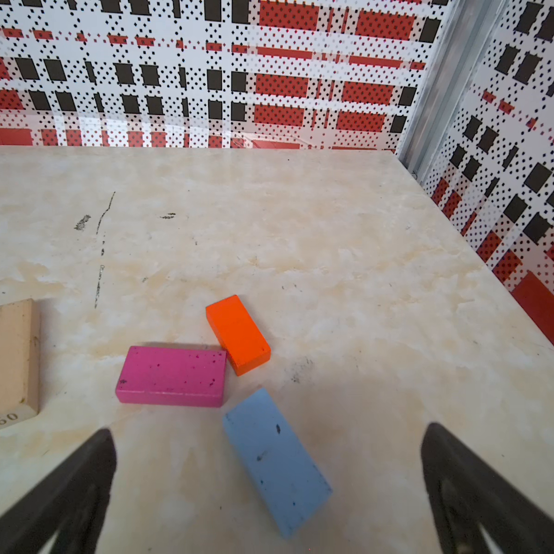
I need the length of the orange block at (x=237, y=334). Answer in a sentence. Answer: The longest visible dimension of the orange block at (x=237, y=334) is 5.2 centimetres.
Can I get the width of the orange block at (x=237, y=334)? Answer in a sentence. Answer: A grasp on the orange block at (x=237, y=334) requires a jaw opening of about 2.7 centimetres.
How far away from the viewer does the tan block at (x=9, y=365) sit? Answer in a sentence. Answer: The camera depth at the tan block at (x=9, y=365) is 17.9 centimetres.
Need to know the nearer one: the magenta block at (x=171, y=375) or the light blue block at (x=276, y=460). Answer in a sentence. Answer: Of the two, the magenta block at (x=171, y=375) and the light blue block at (x=276, y=460), the one nearest the camera is the light blue block.
